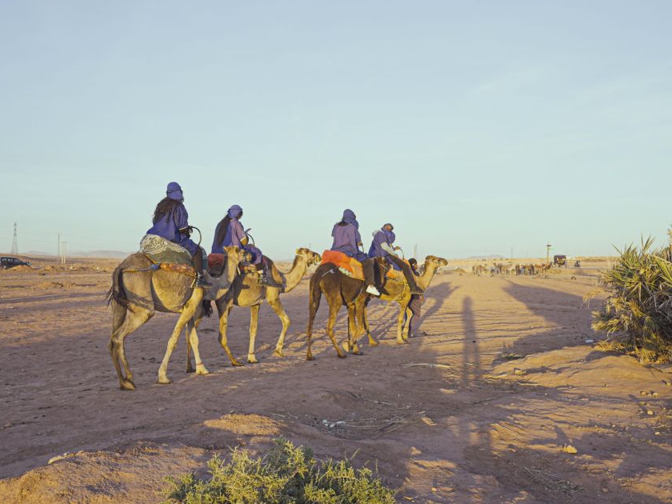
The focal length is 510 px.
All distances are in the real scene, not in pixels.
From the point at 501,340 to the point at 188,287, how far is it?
30.3ft

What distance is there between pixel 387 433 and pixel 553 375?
486 centimetres

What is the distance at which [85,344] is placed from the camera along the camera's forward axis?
13919mm

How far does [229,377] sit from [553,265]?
7647cm

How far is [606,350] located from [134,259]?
392 inches

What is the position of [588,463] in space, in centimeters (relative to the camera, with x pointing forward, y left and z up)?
(577, -282, -237)

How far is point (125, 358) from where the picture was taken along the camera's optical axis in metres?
8.96

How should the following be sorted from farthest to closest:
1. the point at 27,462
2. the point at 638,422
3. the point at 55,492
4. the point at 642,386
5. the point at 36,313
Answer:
the point at 36,313
the point at 642,386
the point at 638,422
the point at 27,462
the point at 55,492

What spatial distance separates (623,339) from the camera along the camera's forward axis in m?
11.1

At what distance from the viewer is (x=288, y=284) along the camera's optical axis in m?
13.1

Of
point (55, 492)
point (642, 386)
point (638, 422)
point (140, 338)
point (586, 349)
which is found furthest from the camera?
point (140, 338)

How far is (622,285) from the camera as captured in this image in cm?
1064

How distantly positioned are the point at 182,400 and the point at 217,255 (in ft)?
13.0

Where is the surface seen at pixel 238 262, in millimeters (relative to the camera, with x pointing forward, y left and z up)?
(11310, 2180, -225)

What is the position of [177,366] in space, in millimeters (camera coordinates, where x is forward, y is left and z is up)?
(11360, 3556, -2554)

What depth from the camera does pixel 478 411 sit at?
7.75 meters

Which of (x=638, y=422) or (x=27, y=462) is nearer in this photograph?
(x=27, y=462)

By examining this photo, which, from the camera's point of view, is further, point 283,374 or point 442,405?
point 283,374

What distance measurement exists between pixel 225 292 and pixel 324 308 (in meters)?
15.8

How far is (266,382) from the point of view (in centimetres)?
929

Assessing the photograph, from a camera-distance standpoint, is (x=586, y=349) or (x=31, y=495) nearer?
(x=31, y=495)

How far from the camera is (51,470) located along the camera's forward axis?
14.2 feet

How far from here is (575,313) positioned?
21.6 m
